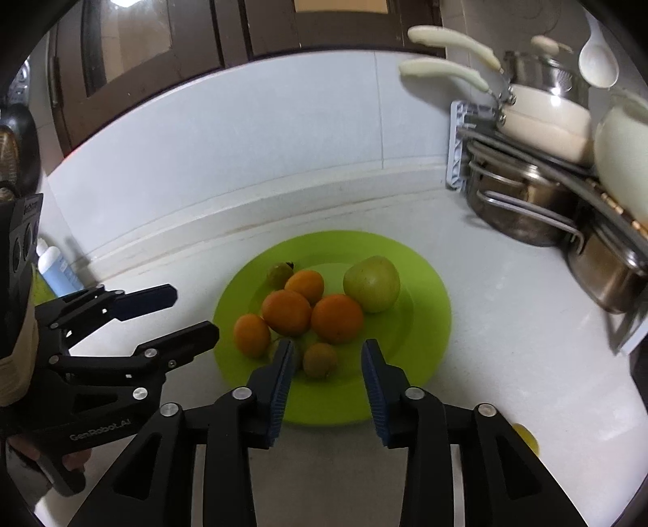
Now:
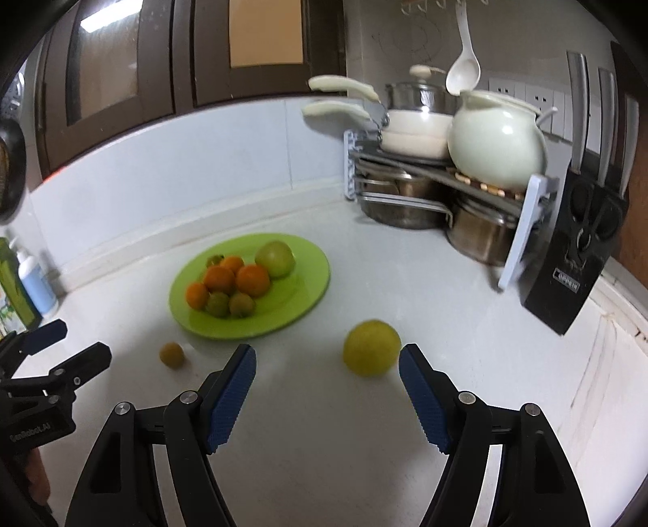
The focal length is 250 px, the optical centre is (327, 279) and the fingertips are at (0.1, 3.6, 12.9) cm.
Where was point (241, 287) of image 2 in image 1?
[321, 330]
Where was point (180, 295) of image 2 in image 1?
[228, 322]
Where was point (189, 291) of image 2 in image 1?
[241, 325]
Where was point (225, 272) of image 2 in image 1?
[297, 303]
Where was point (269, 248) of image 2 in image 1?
[367, 270]
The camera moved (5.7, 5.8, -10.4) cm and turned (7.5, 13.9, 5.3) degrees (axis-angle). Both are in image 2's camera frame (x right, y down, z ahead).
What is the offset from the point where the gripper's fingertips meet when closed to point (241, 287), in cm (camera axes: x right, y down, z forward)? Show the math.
Match in image 1: (321, 330)
Lens distortion: small
Without the rotation = (321, 330) rotated by (-7.5, -13.9, -5.3) degrees = (264, 371)
Shift in y = 371 - 287 = 84 px
Pixels from centre = 371 - 279 = 92 px
Depth = (focal length * move down - pixels from centre * move ahead) / shift = (250 * 5.8 - 92 * (-10.4)) / 84 = (1450 - (-956.8)) / 84 = 2406.8 / 84 = 28.7 cm
Right of the camera ~ -10.3 cm
Down from the camera ~ 1.0 cm
From the fingertips = (right, down, depth) - fingertips = (-10.3, 1.0, 28.7) - (0.1, 3.6, 12.9) = (-10.4, -2.6, 15.8) cm
Between the fingers? no
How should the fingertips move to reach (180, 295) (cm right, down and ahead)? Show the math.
Match in image 1: (228, 322)
Lens distortion: significant, but it mostly cancels in the depth
Without the rotation = (228, 322) rotated by (-7.5, -13.9, -5.3) degrees = (150, 380)
Shift in y = 380 - 295 = 85 px
Pixels from centre = 380 - 279 = 101 px
Depth = (focal length * move down - pixels from centre * move ahead) / shift = (250 * 5.8 - 101 * (-10.4)) / 85 = (1450 - (-1050.4)) / 85 = 2500.4 / 85 = 29.4 cm
Right of the camera ~ -19.8 cm
Down from the camera ~ 2.2 cm
From the fingertips = (right, down, depth) - fingertips = (-19.8, 2.2, 29.4) - (0.1, 3.6, 12.9) = (-19.9, -1.4, 16.5) cm
Between the fingers? no
